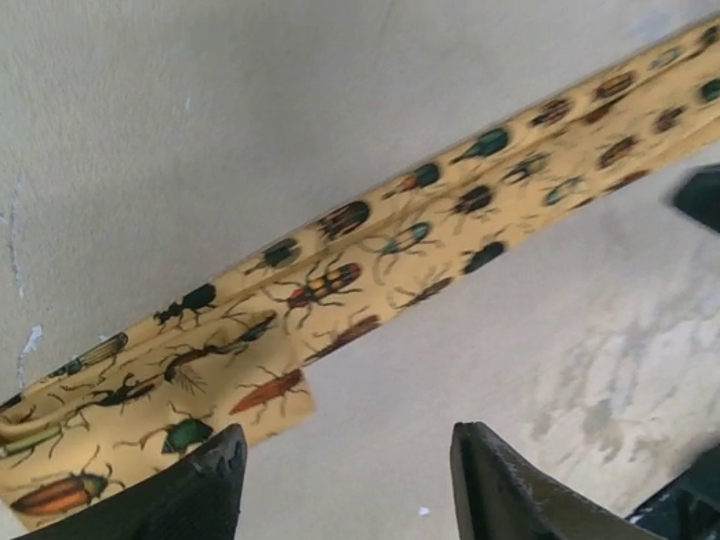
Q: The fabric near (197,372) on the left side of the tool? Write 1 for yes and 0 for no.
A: 1
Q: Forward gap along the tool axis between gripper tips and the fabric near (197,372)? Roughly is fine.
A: 3cm
